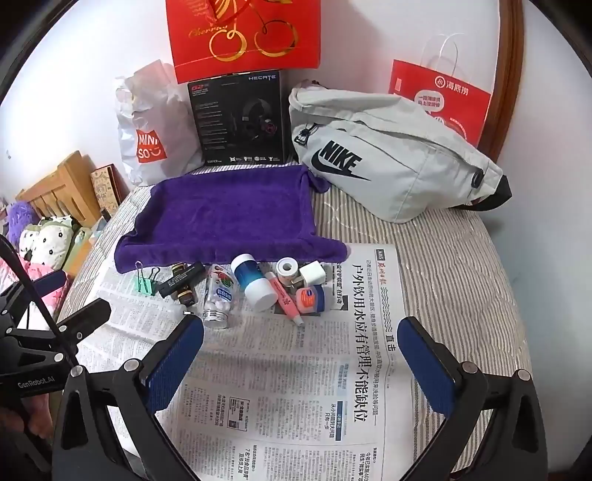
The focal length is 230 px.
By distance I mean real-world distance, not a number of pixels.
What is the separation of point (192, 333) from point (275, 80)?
0.46 m

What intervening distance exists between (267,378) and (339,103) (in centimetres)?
44.4

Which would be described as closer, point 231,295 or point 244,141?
point 231,295

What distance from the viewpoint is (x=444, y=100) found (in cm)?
32.5

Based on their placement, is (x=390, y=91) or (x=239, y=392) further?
(x=390, y=91)

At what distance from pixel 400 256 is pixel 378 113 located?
9.95 inches

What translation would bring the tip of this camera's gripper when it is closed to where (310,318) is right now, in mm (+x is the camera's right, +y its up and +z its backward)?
(10, -48, -149)

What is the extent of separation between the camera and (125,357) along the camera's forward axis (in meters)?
0.22

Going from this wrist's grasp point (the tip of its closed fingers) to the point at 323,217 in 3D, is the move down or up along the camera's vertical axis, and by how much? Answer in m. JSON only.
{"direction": "up", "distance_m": 0.097}

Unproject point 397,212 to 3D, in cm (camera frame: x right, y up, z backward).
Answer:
(16.6, 6.7, -36.3)

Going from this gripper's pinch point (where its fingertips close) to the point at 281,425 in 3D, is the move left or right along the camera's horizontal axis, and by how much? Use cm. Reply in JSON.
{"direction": "left", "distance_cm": 2.2}

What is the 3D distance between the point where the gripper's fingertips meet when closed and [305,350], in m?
0.14

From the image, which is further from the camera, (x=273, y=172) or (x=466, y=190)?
(x=273, y=172)

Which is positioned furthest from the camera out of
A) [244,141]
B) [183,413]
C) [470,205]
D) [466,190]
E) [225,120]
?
[244,141]

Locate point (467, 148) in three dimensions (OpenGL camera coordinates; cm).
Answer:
(26.1, 16.2, -25.9)

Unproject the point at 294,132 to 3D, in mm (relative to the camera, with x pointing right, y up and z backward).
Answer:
(-14, 268, -462)

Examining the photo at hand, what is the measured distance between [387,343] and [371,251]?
0.14m

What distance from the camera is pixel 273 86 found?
14.40 inches

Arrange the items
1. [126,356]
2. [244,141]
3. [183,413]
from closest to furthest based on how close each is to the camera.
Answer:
[183,413] → [126,356] → [244,141]

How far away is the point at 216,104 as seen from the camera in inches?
15.57

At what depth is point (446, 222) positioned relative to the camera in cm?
39.3

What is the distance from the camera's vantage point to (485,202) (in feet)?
1.16

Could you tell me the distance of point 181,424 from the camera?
0.18 m

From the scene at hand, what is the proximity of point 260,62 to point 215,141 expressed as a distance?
22.0cm

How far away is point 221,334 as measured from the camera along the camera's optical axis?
0.26 meters

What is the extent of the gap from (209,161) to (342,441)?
618 millimetres

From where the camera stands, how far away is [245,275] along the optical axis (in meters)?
0.28
